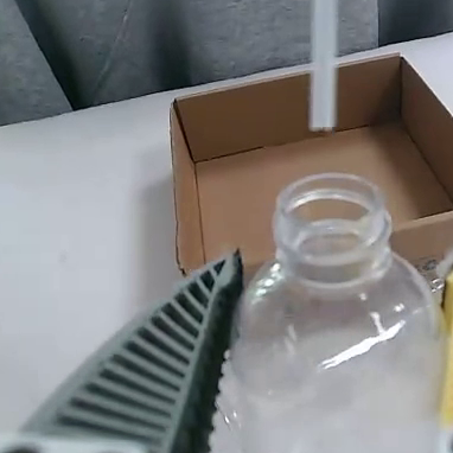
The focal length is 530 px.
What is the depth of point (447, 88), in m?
0.461
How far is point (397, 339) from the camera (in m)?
0.108
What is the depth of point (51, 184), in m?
0.443
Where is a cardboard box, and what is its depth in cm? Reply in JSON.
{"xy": [243, 141], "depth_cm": 41.0}
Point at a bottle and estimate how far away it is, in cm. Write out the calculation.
Location: (333, 378)
Opposite edges: (235, 321), (441, 321)
Apparent size = 441 - 235 = 206 px
Actual size: about 4.4 cm
Distance from the camera = focal length * actual size / apparent size = 530 * 4.4 / 206 = 11.3 cm
